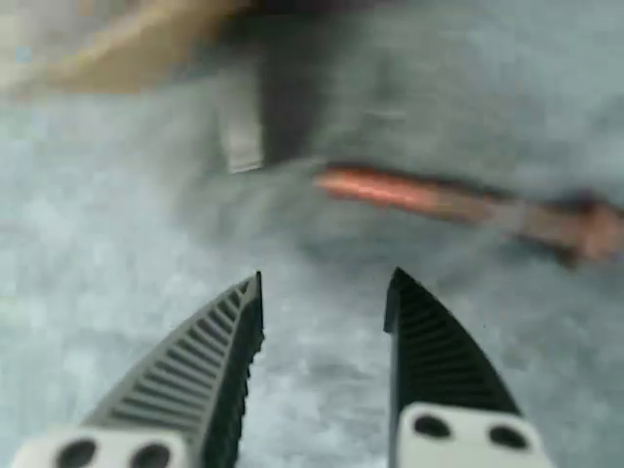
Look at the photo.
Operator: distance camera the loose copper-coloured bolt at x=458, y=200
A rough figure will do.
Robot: Approximately 12 centimetres.
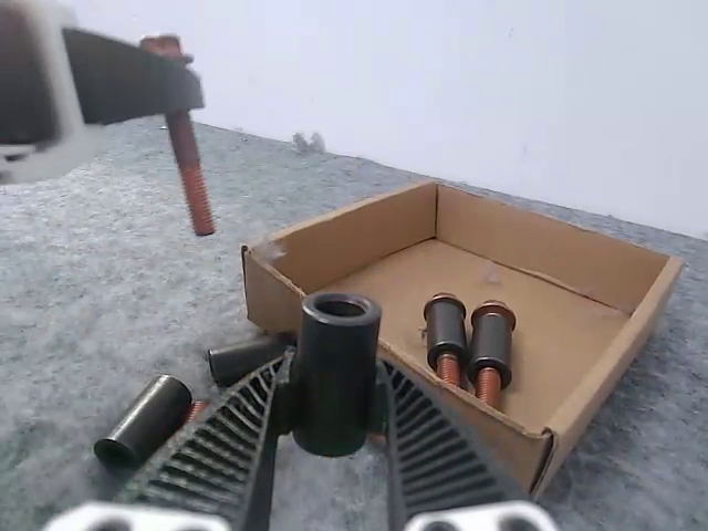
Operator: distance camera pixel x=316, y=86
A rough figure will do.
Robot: Approximately 50 centimetres.
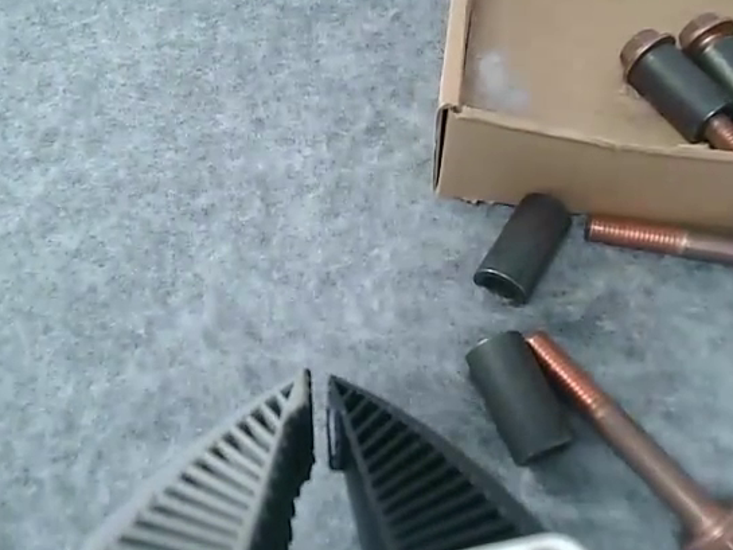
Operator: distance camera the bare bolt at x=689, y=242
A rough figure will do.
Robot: Approximately 18 centimetres.
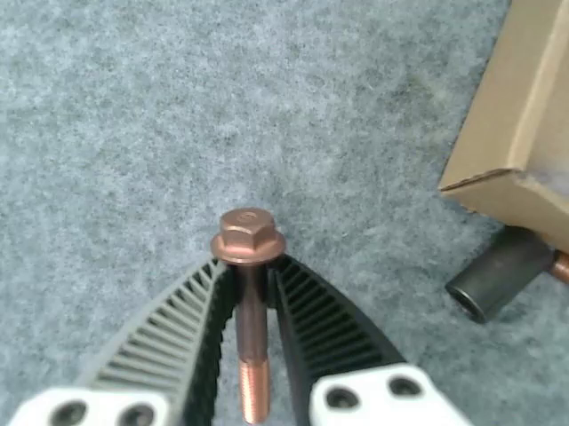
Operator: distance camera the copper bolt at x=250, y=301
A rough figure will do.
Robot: Approximately 12 centimetres.
